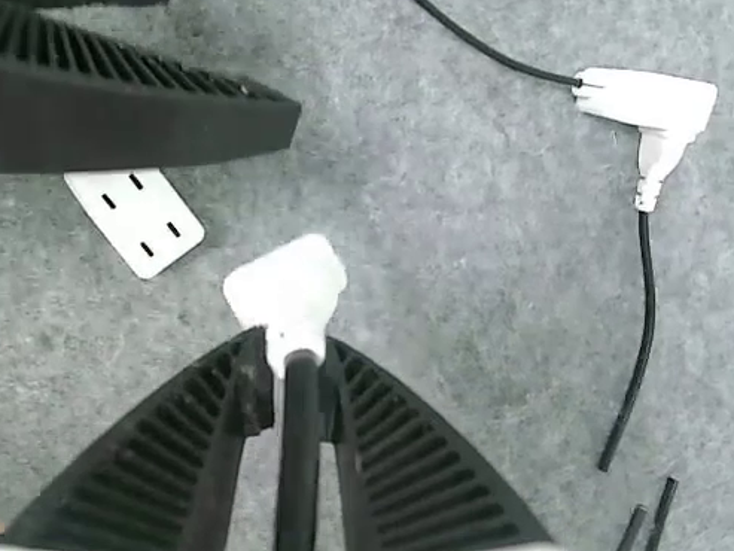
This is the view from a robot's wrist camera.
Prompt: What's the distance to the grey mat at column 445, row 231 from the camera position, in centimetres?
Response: 29.5 centimetres.

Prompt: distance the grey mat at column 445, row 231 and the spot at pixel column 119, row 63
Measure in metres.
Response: 0.195 metres.

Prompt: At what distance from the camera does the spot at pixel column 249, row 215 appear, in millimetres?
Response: 271 millimetres.

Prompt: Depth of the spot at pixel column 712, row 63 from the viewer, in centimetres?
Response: 31.9 centimetres.

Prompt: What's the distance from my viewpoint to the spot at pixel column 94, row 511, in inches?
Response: 3.3 inches.

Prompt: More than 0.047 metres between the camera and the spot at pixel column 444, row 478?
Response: Yes.

